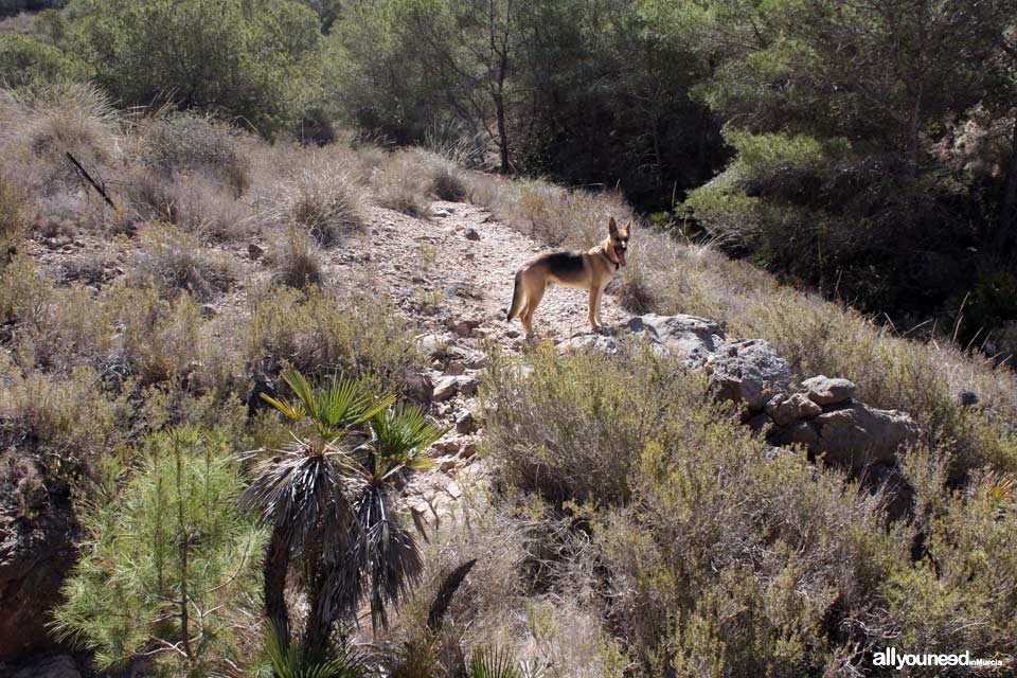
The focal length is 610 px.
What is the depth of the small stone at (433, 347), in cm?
557.0
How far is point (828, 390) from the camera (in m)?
4.121
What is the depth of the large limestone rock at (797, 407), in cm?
410.5
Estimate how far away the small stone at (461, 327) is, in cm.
620.7
